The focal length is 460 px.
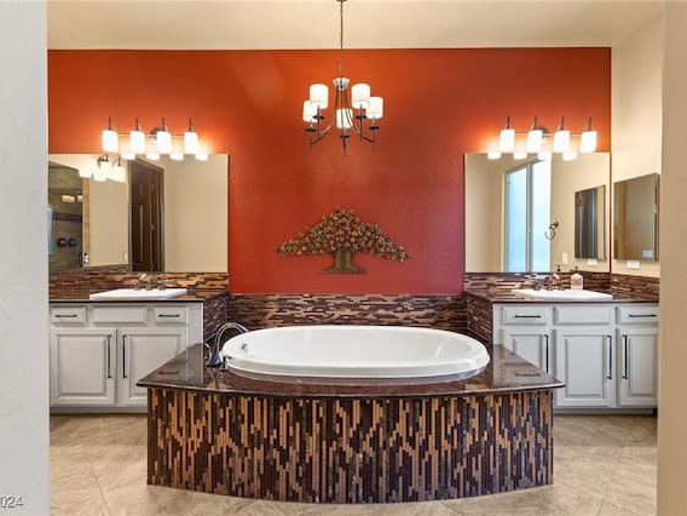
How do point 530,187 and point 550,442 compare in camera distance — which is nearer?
point 550,442

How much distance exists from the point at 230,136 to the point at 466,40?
80.5 inches

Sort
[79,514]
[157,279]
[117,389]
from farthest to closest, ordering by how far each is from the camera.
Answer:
[157,279], [117,389], [79,514]

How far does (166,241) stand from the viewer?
382 centimetres

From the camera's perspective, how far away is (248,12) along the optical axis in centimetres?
325

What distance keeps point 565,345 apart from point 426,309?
1.05 metres

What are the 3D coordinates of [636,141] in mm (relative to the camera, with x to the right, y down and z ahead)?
(2234, -889, 3537)

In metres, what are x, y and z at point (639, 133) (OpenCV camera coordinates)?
(2.24, -0.94, 3.51)

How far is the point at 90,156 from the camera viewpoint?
382 cm

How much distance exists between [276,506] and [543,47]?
3.85m

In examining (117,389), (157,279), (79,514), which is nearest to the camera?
(79,514)

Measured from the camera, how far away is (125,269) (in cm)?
385

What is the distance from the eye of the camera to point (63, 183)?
3764 millimetres

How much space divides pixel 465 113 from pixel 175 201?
2.49 meters

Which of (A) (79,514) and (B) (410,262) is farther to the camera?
(B) (410,262)

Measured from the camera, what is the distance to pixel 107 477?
8.01 feet

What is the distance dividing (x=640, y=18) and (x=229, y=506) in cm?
416

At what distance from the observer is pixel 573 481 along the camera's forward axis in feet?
7.91

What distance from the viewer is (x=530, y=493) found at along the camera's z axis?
2259 millimetres

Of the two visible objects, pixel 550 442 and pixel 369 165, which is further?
pixel 369 165

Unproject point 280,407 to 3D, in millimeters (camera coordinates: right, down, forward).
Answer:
(-298, 702, 2174)

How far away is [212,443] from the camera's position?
7.28 ft

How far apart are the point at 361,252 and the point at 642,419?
7.71 ft
